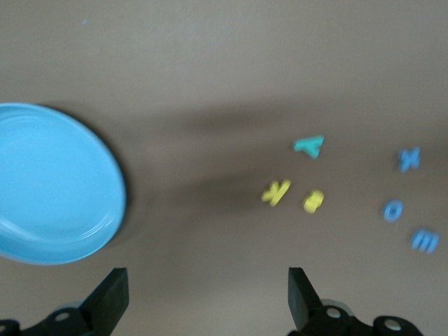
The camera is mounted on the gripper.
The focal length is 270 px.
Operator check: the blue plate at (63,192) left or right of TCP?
Left, as far as I can tell.
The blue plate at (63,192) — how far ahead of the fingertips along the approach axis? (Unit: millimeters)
That'd be 164 mm.
